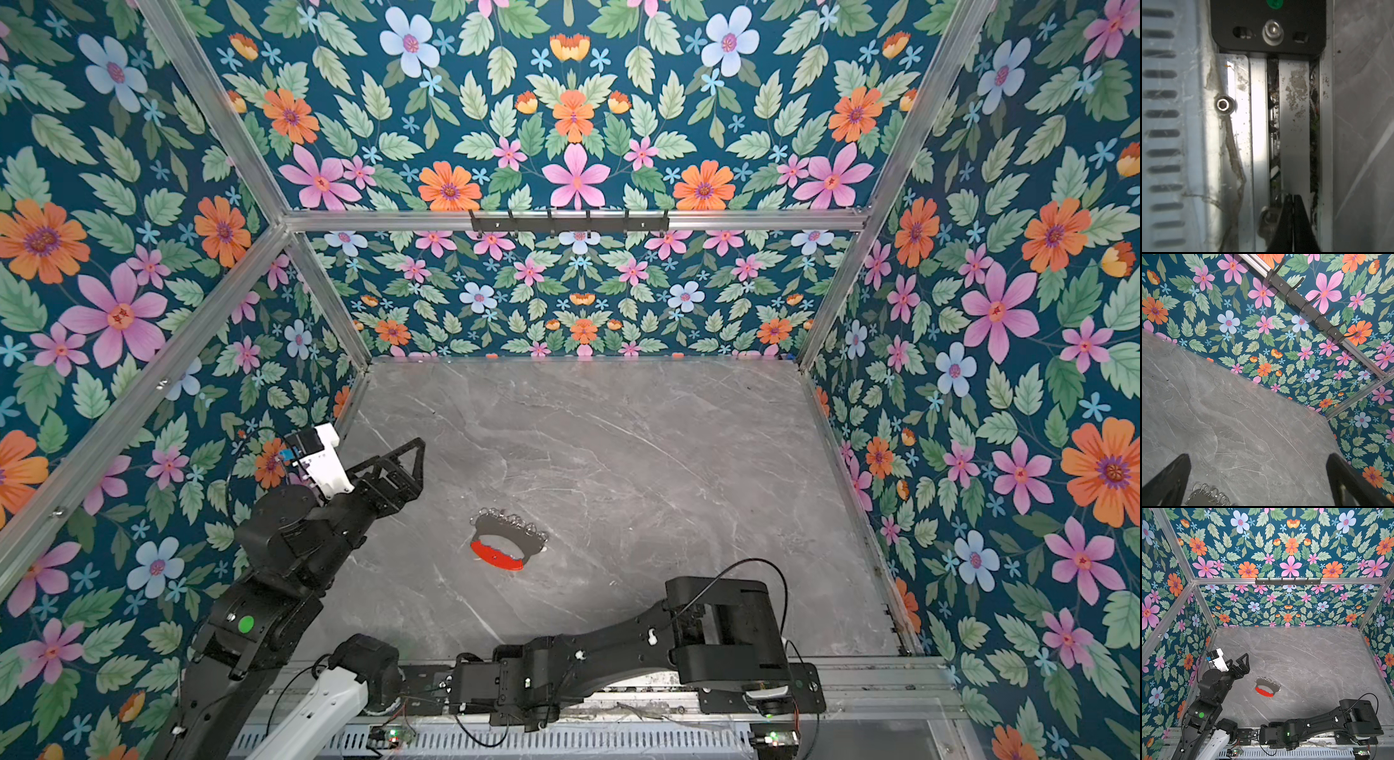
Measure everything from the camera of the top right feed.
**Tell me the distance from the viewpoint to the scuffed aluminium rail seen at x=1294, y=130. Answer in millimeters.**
97 mm

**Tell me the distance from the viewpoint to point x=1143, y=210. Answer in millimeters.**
100 mm

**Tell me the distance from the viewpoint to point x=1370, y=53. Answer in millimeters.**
96 mm

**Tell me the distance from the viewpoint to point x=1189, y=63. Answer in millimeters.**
93 mm

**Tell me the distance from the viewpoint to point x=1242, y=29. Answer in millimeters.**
86 mm

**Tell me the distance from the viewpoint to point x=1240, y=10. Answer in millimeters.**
82 mm

